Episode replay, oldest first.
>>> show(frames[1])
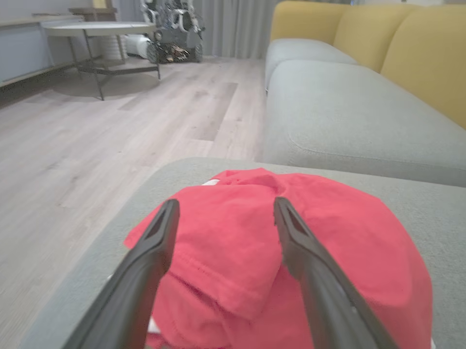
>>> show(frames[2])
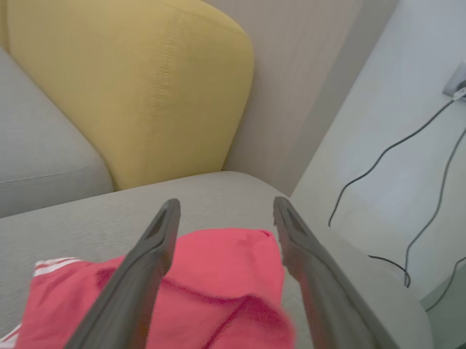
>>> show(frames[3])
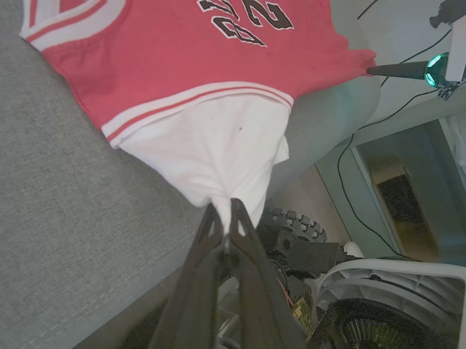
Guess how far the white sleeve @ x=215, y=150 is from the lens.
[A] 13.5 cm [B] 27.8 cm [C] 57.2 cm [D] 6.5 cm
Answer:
A
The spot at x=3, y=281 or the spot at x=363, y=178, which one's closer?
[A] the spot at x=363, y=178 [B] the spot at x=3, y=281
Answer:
B
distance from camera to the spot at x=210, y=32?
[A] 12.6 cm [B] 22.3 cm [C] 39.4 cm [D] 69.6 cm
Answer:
B
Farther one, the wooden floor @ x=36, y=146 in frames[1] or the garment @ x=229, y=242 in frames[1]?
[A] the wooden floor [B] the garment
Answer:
A
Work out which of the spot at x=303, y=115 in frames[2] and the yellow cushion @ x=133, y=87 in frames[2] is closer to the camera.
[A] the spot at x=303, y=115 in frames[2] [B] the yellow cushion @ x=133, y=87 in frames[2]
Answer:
B
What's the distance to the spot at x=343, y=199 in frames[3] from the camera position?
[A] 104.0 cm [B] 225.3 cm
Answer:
A
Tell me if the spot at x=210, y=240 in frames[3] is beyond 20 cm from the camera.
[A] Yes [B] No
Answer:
B
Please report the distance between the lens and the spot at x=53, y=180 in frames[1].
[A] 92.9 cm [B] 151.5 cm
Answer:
A
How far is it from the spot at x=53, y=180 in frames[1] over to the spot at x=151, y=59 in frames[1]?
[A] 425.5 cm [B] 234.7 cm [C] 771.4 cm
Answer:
B
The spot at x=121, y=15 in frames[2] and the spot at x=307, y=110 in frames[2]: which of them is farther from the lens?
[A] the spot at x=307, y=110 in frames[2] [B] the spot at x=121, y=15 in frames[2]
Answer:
A
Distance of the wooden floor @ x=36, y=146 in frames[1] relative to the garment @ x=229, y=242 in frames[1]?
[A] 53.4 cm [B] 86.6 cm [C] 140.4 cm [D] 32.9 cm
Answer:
C
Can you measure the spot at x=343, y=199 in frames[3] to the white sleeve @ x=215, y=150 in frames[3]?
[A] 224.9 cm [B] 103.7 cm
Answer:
B
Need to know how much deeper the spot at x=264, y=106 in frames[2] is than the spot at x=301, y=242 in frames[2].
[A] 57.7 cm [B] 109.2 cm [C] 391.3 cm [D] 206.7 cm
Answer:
A
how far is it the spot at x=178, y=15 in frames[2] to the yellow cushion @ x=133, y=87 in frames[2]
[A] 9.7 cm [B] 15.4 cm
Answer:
B
